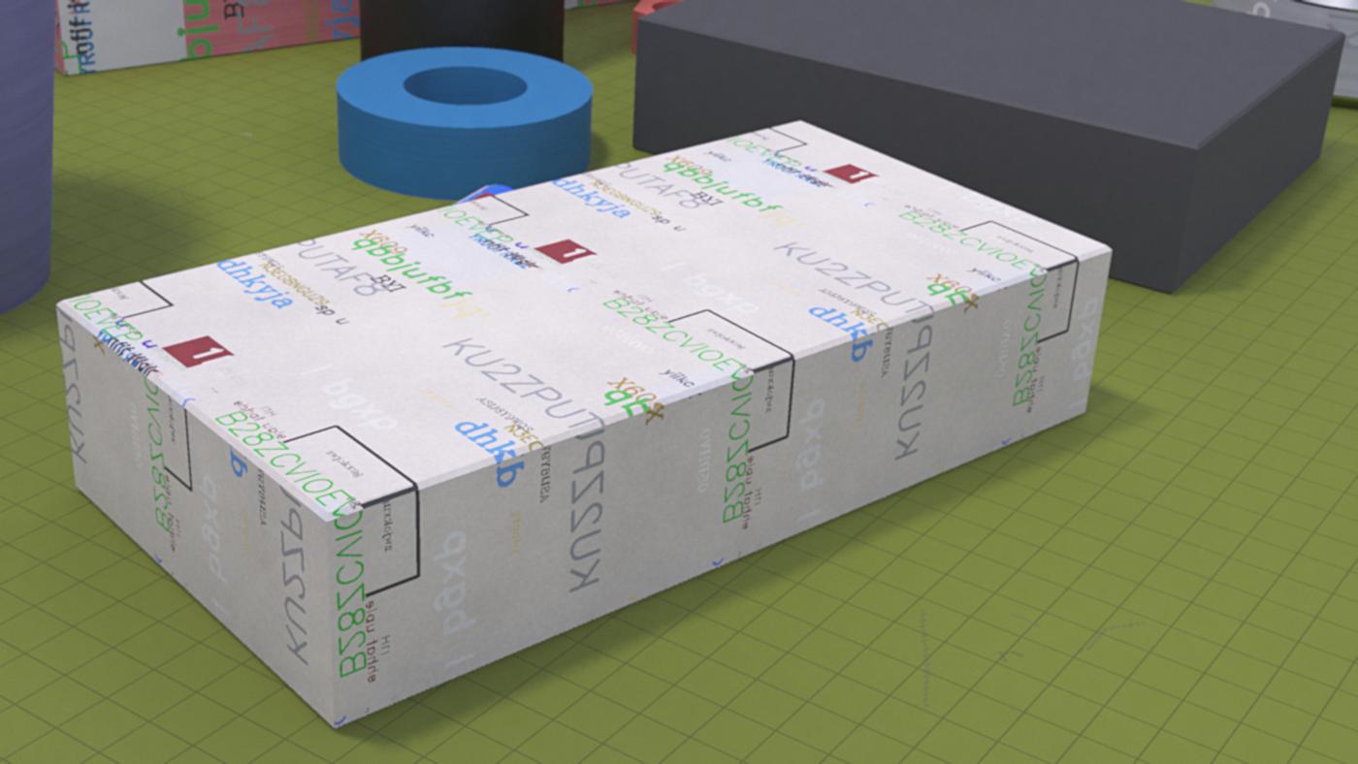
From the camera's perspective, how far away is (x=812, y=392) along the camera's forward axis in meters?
0.323

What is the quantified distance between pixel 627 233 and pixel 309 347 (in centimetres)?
7.5

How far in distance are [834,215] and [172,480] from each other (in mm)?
140

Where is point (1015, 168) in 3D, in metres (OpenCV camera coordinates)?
(0.079, -0.050, 0.449)

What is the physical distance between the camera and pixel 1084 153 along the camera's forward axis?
43.8cm

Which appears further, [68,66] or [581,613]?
[68,66]

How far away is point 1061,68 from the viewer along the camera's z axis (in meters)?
0.470

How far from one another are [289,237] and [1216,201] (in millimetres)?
218

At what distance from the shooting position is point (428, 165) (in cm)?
46.6

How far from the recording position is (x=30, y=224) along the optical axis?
0.399 metres

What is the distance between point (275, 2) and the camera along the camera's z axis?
56.5 centimetres

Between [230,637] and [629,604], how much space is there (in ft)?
0.210

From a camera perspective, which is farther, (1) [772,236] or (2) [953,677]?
(1) [772,236]

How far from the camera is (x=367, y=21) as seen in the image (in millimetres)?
546

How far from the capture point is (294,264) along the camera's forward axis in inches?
13.36

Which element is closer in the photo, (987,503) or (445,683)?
(445,683)

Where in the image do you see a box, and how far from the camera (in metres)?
(1018, 104), 0.443 metres

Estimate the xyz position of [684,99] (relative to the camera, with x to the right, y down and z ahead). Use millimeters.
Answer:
(1, -73, 494)
